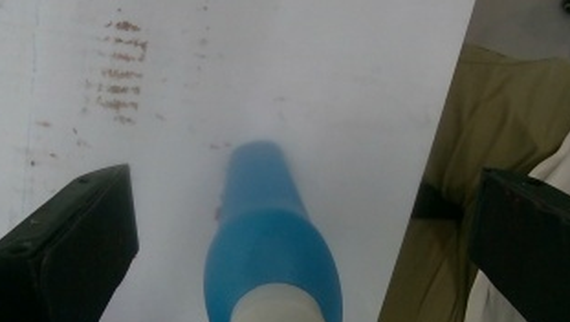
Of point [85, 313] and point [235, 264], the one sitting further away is point [235, 264].
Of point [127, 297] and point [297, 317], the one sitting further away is point [127, 297].
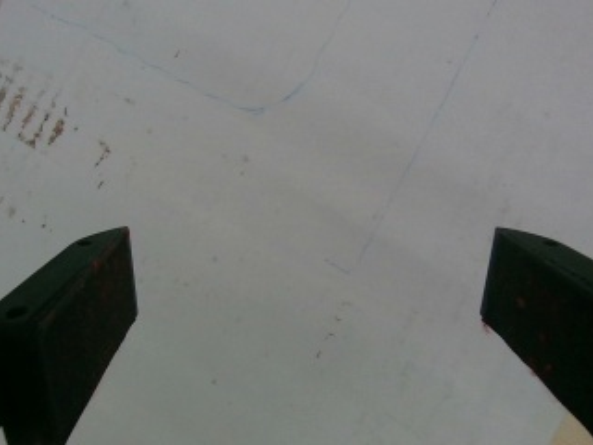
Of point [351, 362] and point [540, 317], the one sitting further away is point [351, 362].
